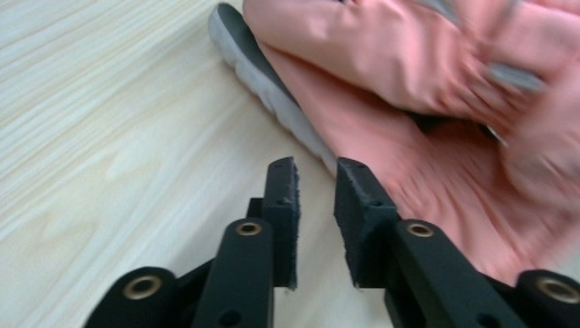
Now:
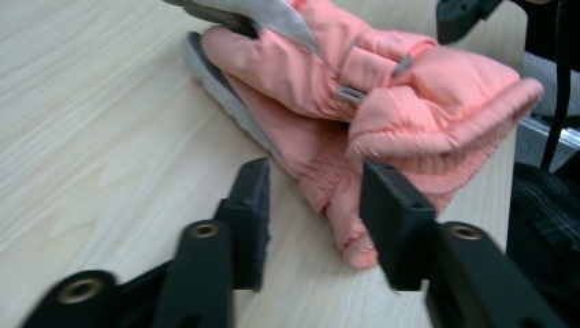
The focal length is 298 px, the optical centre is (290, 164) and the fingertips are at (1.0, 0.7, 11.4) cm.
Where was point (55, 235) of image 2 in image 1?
[51, 235]
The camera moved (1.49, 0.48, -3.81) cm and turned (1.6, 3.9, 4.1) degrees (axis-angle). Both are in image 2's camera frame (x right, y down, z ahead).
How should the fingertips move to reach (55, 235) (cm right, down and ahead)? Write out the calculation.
Match in image 1: (51, 235)
Lens distortion: small
Without the rotation = (51, 235) rotated by (-1.6, -3.9, -4.1) degrees = (20, 267)
Shift in x = 20 - 55 = -35 px
Pixels from centre = 20 - 290 = -270 px
Depth = (focal length · move right - pixels from centre · move ahead) / shift = (298 · 1.49 - (-270) · (-3.81)) / (-35) = (444.02 - 1028.7) / (-35) = -584.68 / (-35) = 16.7 cm
Right of the camera ≈ -13.3 cm
Down from the camera ≈ 4.1 cm
From the fingertips = (right, down, depth) - fingertips = (-13.3, 4.1, 16.7) - (1.0, 0.7, 11.4) = (-14.3, 3.4, 5.3) cm
Between the fingers? no
